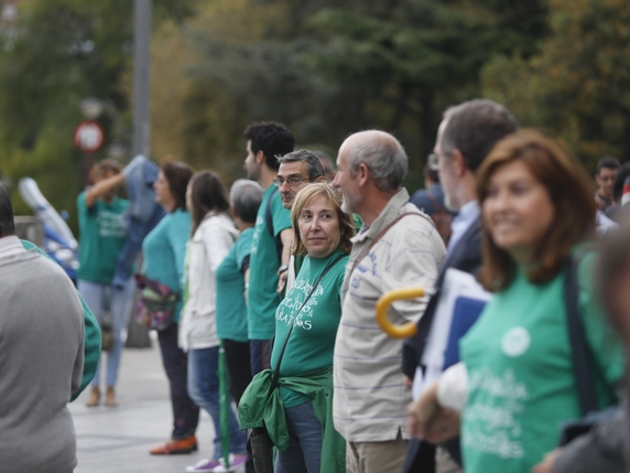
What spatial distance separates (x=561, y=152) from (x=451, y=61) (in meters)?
57.0

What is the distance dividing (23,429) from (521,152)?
3.06 m

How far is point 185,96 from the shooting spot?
77160mm

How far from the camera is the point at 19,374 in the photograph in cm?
801

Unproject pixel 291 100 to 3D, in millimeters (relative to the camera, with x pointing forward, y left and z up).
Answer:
(71070, 778, 4450)

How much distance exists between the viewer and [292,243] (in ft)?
38.2

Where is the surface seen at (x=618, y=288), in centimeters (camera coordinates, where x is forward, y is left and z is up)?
(255, -36, -6)

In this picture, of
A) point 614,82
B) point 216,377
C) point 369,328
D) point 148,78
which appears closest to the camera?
point 369,328

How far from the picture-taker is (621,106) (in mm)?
44675

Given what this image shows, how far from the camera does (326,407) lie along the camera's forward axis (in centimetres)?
1027

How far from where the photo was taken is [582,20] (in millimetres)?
43775

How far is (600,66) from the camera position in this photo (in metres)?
43.1

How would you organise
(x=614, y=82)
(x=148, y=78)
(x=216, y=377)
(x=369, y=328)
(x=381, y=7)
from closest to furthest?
(x=369, y=328) < (x=216, y=377) < (x=148, y=78) < (x=614, y=82) < (x=381, y=7)

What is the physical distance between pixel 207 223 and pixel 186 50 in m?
62.9

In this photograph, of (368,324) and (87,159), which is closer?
(368,324)

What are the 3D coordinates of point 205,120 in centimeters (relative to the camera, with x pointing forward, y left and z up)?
(7841, 397, 419)

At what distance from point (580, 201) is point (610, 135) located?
3983cm

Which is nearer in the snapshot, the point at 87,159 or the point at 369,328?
the point at 369,328

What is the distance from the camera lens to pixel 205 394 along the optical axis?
15998 millimetres

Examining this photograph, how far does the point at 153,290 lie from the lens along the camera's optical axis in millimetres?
17838

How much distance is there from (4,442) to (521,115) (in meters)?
40.4

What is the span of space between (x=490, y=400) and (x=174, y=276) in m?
12.9

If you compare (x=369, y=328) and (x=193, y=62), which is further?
(x=193, y=62)
